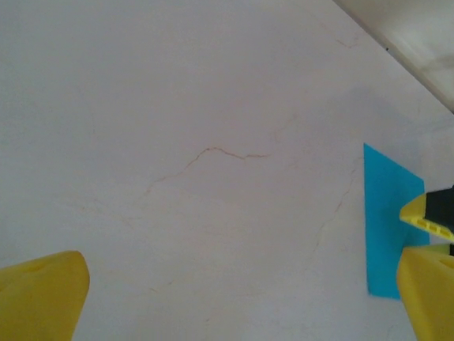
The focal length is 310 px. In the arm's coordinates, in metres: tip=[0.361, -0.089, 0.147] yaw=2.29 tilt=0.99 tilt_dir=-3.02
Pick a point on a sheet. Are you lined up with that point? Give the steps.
Sheet: pixel (384, 237)
Where the gripper would land if lowered vertically: (101, 260)
Offset right in the picture ≈ 0.357 m
Offset up in the picture ≈ 0.021 m
Picture right, in the arm's axes = (cos(yaw), sin(yaw)) = (cos(2.29), sin(2.29)) = (-0.659, 0.752)
Picture up, in the arm's axes = (-sin(yaw), cos(yaw)) = (-0.752, -0.659)
Move = offset right · picture right + offset up · picture up = 0.357 · (-0.659, 0.752) + 0.021 · (-0.752, -0.659) = (-0.251, 0.255) m
Goal = tip + move = (0.361, -0.089) + (-0.251, 0.255) = (0.110, 0.166) m
Distance to move = √((-0.251)² + 0.255²) = 0.358 m
Lined up (within 0.02 m)? 0.358 ≥ 0.02, so no
